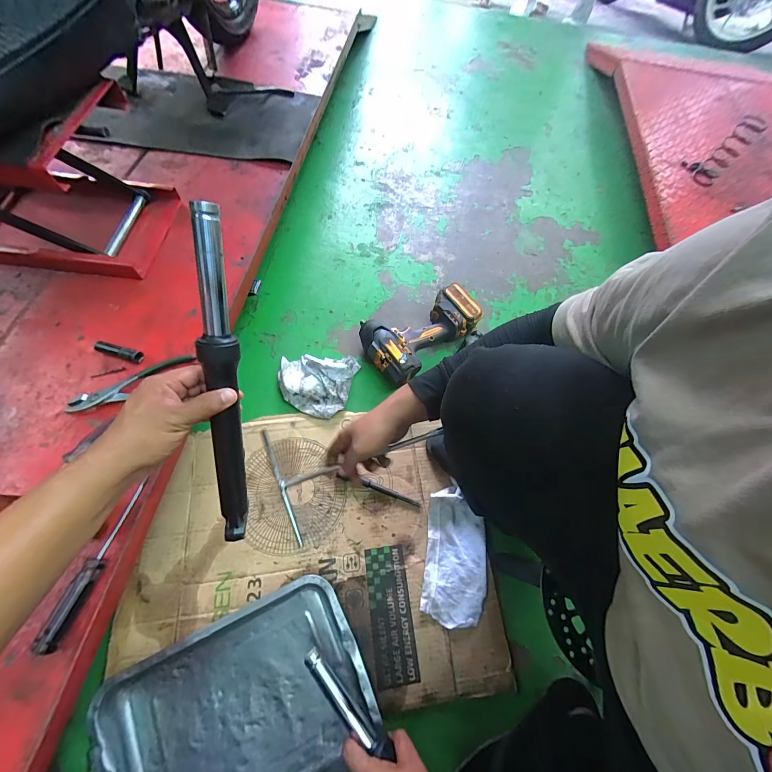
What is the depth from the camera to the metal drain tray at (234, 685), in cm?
47.8
